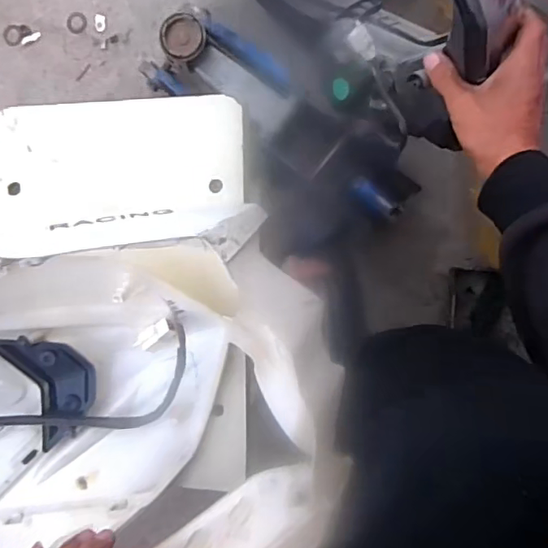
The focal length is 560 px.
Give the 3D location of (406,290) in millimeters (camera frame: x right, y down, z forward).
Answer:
(171, 22, 755)

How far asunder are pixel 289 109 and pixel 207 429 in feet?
1.324

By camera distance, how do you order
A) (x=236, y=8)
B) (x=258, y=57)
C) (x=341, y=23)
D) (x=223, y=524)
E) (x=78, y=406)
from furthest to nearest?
(x=236, y=8) > (x=258, y=57) > (x=341, y=23) > (x=78, y=406) > (x=223, y=524)

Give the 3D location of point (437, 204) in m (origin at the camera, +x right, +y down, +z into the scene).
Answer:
(0.201, -0.087, 0.717)

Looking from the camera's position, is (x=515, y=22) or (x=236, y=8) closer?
(x=515, y=22)

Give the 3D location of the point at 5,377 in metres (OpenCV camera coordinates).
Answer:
(-0.233, 0.090, 0.463)

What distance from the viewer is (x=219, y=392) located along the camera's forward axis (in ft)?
1.547

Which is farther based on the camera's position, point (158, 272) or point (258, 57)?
point (258, 57)

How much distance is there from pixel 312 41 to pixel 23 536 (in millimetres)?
555

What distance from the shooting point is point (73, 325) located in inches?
18.09

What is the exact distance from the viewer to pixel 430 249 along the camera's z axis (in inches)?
29.05

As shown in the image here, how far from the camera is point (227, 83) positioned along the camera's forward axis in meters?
0.698

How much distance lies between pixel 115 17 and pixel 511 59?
57.7 cm

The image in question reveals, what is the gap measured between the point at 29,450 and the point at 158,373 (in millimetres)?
132

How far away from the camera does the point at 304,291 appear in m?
0.356

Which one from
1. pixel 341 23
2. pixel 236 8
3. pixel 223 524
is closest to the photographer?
pixel 223 524

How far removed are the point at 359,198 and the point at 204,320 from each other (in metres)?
0.301

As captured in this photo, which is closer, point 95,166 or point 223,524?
point 223,524

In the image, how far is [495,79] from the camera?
484 millimetres

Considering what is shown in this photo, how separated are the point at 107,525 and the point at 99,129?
1.094ft

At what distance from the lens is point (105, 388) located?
474mm

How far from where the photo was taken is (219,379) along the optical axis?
46.7 cm

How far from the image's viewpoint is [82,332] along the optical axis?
0.463 meters
